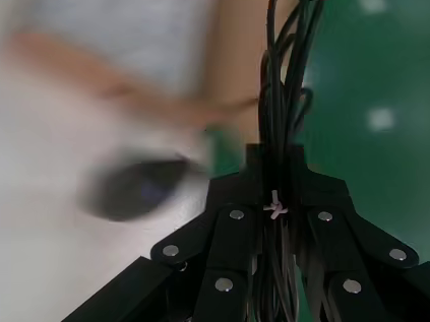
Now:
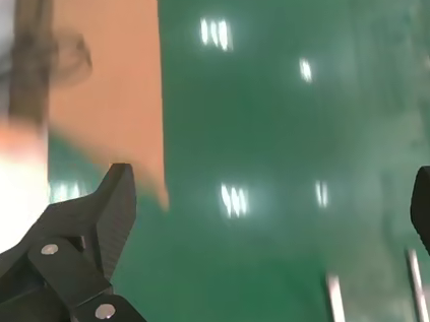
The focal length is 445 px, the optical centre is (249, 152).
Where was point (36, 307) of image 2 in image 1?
on the gripper
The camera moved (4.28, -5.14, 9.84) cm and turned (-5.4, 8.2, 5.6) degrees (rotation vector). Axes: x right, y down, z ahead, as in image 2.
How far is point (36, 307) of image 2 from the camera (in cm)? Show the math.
In image 1: it moves with the camera, so can't triangulate
Depth by eye: about 9.8 cm
